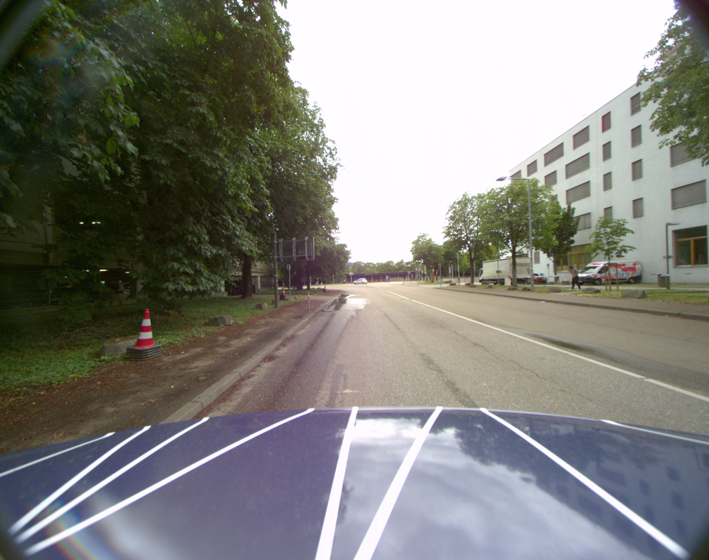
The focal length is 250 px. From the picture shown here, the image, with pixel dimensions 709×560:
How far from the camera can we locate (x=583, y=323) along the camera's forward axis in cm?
830

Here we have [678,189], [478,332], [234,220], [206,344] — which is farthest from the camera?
[678,189]

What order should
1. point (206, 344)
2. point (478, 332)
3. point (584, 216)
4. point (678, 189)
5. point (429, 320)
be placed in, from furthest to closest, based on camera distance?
point (584, 216) > point (678, 189) > point (429, 320) > point (478, 332) > point (206, 344)

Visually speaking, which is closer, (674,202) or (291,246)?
(291,246)

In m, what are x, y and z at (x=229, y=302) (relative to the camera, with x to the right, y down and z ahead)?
(-8.14, 1.23, 15.99)

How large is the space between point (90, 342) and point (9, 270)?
525 inches

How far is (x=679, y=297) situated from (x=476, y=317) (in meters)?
10.3

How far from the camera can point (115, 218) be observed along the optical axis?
609 cm

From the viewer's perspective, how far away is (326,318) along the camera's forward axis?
457 inches

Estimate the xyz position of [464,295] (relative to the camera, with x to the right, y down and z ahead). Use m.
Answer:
(8.99, 1.05, 20.67)

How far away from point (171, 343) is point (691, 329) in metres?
14.2

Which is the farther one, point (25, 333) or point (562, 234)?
point (562, 234)

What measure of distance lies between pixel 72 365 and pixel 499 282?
35.0 metres

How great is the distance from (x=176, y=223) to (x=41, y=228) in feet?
7.48

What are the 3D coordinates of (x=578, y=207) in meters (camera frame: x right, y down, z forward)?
(28.99, -9.78, 32.48)

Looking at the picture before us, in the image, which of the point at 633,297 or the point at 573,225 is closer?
the point at 633,297

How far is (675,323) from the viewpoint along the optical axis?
299 inches

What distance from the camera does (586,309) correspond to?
10.9 metres

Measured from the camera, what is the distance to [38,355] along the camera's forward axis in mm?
5178

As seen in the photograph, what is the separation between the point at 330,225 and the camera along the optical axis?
64.4 feet

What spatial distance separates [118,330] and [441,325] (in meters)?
10.1

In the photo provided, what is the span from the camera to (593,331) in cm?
718

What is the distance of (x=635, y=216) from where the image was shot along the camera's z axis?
26.2 meters
